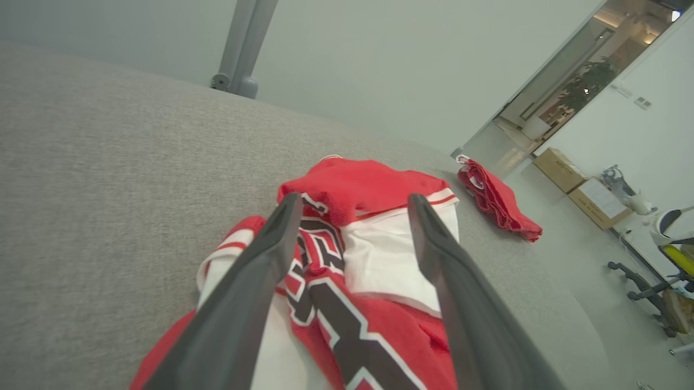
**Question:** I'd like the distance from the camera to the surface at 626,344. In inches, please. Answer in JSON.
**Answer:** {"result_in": 46.0}

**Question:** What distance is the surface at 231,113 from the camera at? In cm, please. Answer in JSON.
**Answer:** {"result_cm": 25.0}

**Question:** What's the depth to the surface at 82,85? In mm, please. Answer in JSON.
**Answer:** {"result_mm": 183}

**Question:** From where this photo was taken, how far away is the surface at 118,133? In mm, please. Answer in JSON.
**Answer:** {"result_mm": 174}

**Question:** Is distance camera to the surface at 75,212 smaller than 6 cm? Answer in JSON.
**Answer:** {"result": false}

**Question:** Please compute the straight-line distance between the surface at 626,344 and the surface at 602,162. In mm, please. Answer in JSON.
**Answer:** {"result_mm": 2233}

